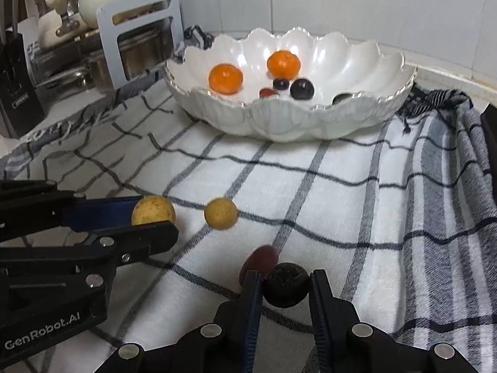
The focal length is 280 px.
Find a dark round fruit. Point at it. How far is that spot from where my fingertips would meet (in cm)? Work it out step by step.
Where the fingertips would meet: pixel (287, 279), depth ~ 12.9 cm
Dark round fruit: pixel (287, 284), depth ~ 11.7 cm
Forward = object depth - fingertip depth = 11.7 - 12.9 = -1.2 cm
Right of the fingertips ~ 0.0 cm
Down from the fingertips ~ -0.1 cm
Distance = sqrt(forward**2 + right**2 + down**2) = sqrt((-1.2)**2 + 0.0**2 + (-0.1)**2) = 1.2 cm
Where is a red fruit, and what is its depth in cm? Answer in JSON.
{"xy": [261, 259], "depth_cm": 15.7}
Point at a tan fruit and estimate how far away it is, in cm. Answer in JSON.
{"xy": [152, 210], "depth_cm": 14.2}
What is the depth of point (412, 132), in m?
0.277
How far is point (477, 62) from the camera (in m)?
0.304
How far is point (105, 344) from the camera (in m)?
0.124
